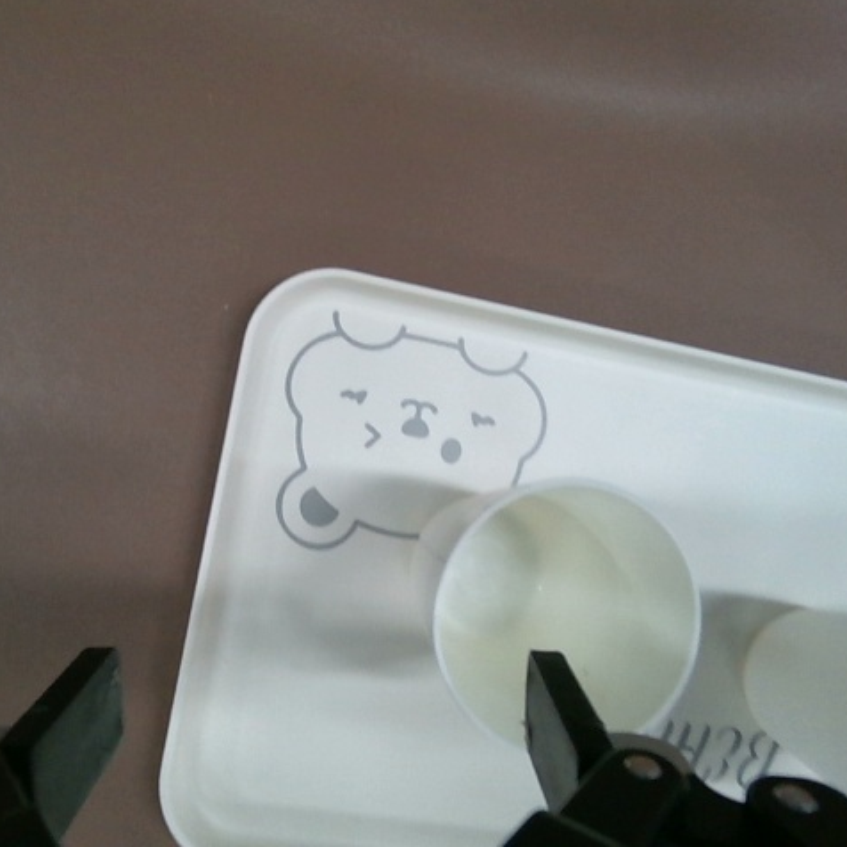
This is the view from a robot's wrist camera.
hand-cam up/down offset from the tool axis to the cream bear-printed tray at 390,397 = 2.5 inches up.
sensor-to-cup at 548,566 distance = 10.5 inches.
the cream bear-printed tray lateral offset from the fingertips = 0.8 inches right.
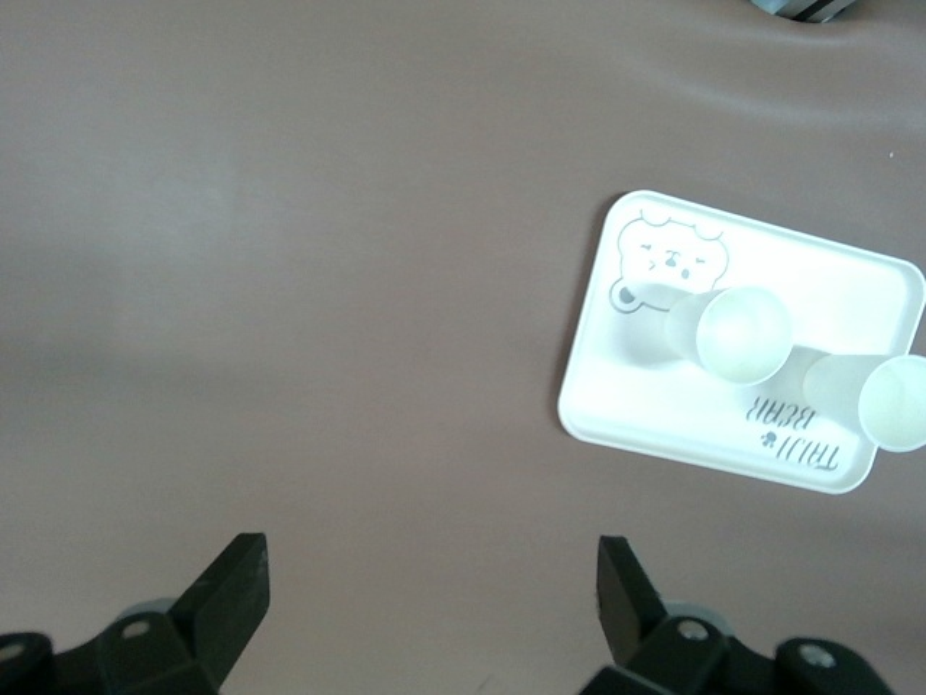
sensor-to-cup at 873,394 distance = 17.8 inches.
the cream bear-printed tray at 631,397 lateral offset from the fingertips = 6.2 inches right.
